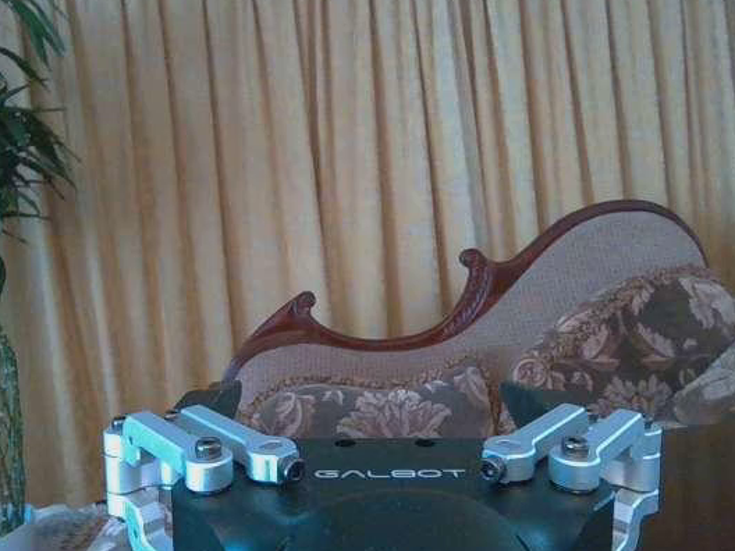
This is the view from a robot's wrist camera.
closer to viewer point <156, 379> vs point <689, 259>: point <689, 259>
point <338, 68> z distance from camera (meters): 2.26
point <524, 203> z-depth (meters): 2.38
point <249, 198> camera range (meters): 2.24
point <249, 198> to point <524, 203> straight line (meters): 1.17
